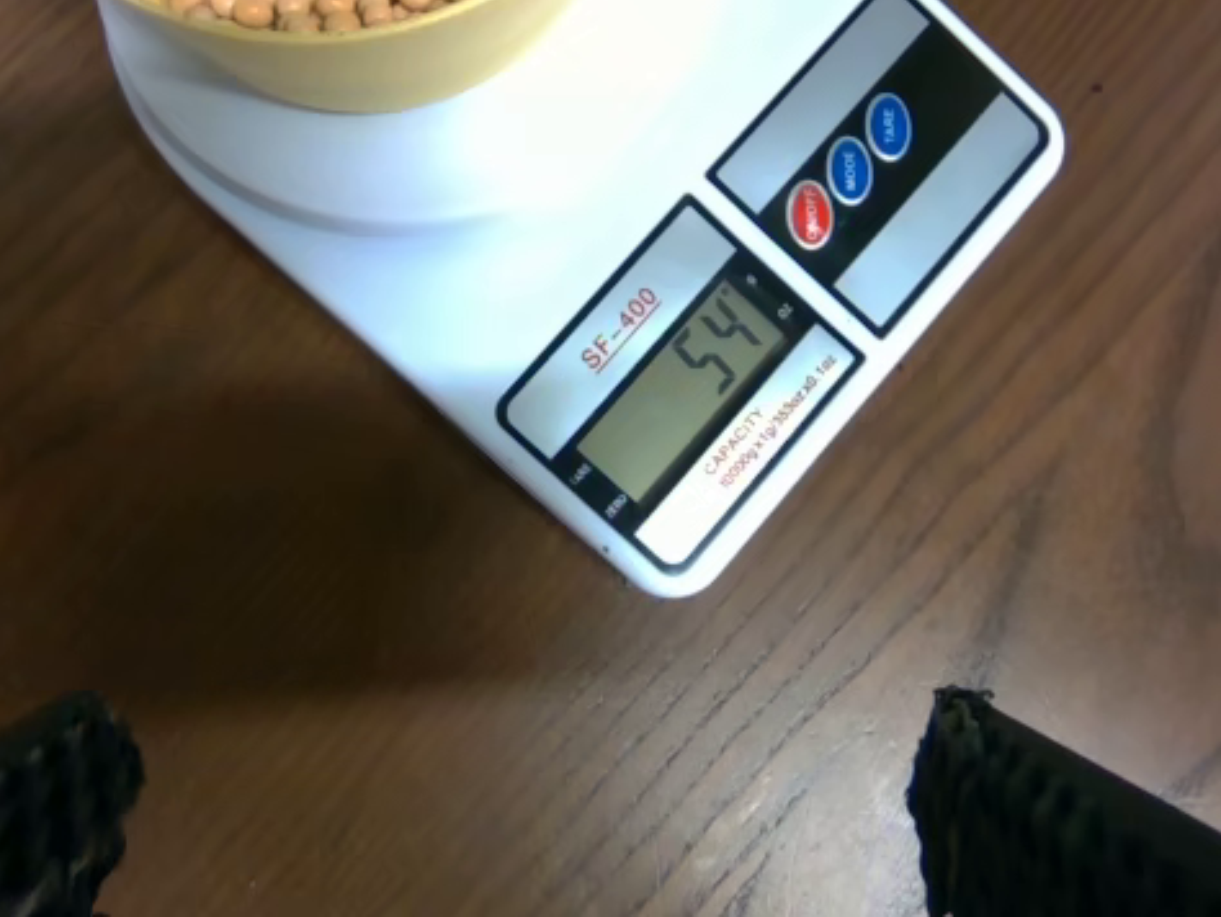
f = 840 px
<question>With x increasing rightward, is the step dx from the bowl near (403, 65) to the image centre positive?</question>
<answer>yes</answer>
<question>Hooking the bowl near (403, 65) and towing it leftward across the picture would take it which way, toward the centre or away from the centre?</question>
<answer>away from the centre</answer>
